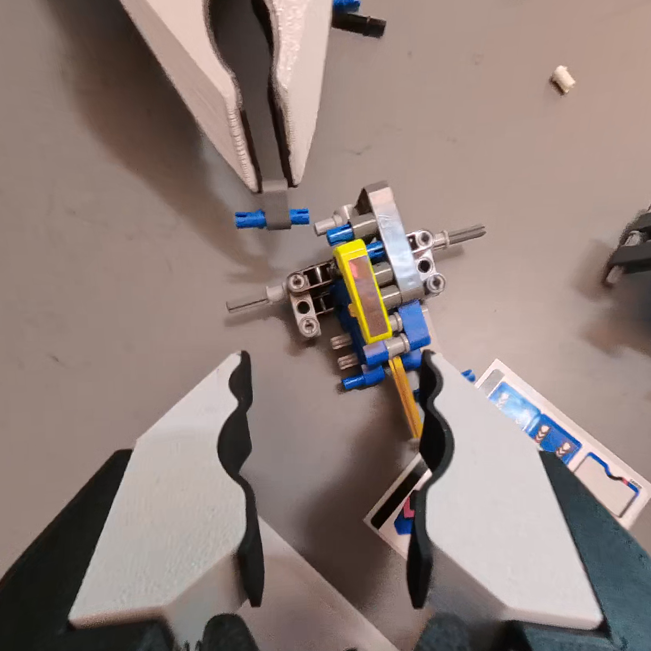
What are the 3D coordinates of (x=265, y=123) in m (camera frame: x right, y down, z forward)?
(-0.025, -0.085, 0.204)

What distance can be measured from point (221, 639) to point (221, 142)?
0.13m

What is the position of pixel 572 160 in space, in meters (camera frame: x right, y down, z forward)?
(0.107, -0.068, 0.195)

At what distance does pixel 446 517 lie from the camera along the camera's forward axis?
0.07m

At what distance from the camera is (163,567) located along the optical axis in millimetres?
62

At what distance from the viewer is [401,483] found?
0.16 metres

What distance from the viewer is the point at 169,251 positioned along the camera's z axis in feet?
0.62

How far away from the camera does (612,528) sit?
0.223 ft

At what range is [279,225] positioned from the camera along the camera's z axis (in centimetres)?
14.6

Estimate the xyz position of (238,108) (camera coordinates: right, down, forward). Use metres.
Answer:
(-0.024, -0.058, 0.131)

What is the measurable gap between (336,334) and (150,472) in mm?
106

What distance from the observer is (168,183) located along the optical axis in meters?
0.20

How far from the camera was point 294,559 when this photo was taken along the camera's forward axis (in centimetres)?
15.3

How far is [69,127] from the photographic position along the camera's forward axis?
0.681ft
